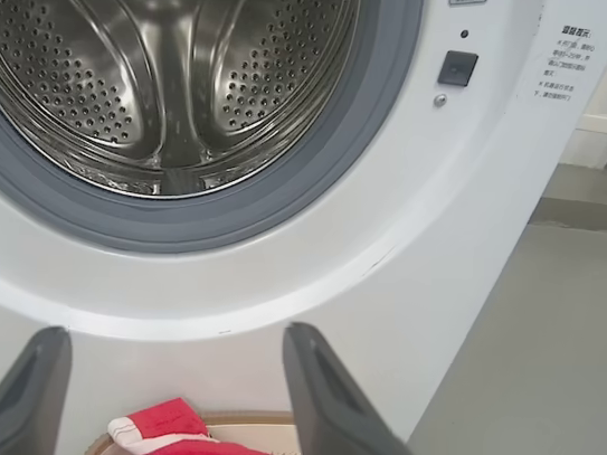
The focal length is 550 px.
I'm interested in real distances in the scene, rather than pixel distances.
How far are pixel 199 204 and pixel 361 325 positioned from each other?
0.168 metres

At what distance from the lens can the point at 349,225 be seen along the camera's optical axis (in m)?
0.444

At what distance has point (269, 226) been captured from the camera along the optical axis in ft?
1.406

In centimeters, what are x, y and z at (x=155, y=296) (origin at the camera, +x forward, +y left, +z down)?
(41.5, 11.4, 5.3)

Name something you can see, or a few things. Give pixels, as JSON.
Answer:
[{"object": "drum", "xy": [159, 29]}]

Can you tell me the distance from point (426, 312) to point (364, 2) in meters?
0.243

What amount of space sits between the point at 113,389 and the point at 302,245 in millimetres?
200

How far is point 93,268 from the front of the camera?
39.6cm

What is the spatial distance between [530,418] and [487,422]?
86mm

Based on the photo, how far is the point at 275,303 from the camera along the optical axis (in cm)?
43.9

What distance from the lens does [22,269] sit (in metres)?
0.382

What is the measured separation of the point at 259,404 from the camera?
18.13 inches

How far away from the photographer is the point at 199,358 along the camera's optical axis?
42.7 cm

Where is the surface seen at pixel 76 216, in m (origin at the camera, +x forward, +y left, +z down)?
(0.389, 0.168, -0.010)

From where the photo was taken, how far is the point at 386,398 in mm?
523
